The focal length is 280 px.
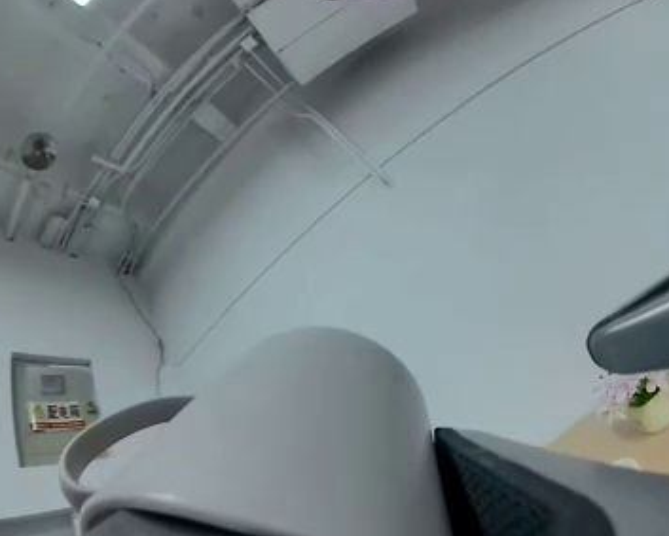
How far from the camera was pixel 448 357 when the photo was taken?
0.97 meters

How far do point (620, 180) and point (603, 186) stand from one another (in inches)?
3.58

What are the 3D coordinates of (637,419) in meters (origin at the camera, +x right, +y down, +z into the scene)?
(0.632, 0.328, 0.342)

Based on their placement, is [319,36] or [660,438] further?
[319,36]

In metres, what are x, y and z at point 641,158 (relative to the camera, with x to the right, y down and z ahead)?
(1.267, -0.528, 0.751)

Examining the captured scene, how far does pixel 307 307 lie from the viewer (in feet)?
4.36

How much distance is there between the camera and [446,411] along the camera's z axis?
0.92m

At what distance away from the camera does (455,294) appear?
102.3cm

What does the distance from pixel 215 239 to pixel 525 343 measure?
1747mm

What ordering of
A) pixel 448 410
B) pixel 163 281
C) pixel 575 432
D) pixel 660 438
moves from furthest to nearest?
1. pixel 163 281
2. pixel 448 410
3. pixel 575 432
4. pixel 660 438

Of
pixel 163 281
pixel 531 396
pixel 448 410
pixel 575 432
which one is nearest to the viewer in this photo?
pixel 575 432

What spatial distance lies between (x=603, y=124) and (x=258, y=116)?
1918 mm

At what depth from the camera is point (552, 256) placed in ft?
2.87

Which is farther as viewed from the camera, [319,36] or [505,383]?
[319,36]

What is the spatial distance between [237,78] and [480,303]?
2.02 m

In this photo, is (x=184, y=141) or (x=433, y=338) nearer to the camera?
(x=433, y=338)

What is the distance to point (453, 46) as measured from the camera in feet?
4.52

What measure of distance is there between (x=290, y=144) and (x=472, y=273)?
4.227 feet

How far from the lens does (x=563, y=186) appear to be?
911mm

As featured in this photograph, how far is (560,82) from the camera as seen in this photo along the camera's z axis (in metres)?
1.02

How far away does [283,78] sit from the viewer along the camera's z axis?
1733 mm

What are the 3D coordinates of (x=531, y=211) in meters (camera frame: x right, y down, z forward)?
(0.769, -0.246, 0.957)

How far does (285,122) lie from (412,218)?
1137 mm
